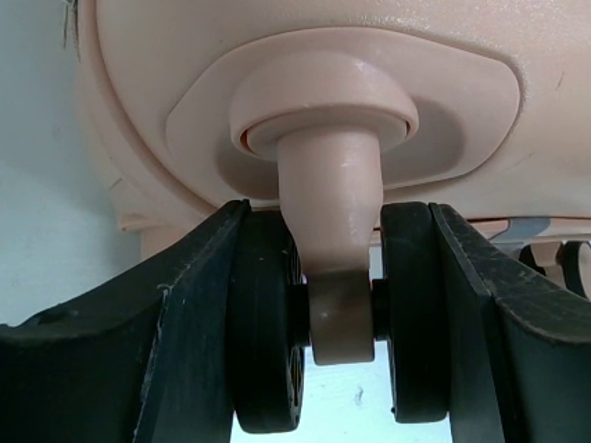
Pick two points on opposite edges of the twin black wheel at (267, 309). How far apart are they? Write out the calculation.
Physical size ≈ 4.7 cm
Edges: (267, 211), (267, 432)
Apparent size = 432 - 211 = 221 px
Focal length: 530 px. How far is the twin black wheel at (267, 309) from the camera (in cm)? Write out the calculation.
Depth = focal length * physical size / apparent size = 530 * 4.7 / 221 = 11.3 cm
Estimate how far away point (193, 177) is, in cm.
14.2
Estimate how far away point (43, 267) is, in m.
0.254
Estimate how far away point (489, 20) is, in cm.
12.4
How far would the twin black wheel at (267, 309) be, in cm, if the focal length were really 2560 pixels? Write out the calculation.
Depth = focal length * physical size / apparent size = 2560 * 4.7 / 221 = 54.4 cm
